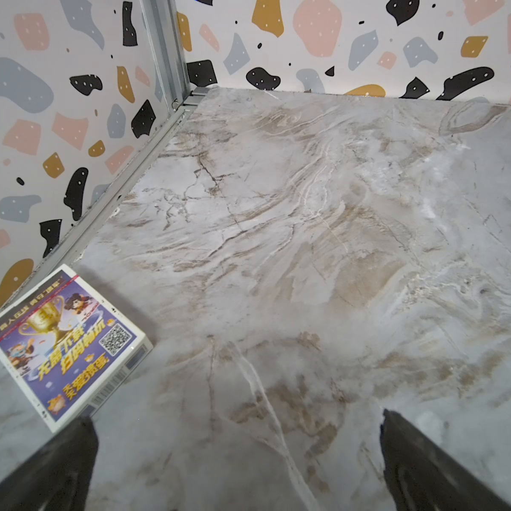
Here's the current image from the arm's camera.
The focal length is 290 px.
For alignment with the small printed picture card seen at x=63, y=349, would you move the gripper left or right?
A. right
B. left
B.
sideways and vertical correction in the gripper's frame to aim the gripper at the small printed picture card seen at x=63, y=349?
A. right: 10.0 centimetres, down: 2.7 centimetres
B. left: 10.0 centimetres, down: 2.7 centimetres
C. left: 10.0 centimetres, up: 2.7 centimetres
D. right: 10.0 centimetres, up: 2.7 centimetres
B.
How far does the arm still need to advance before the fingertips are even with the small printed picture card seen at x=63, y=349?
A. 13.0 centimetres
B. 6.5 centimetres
B.
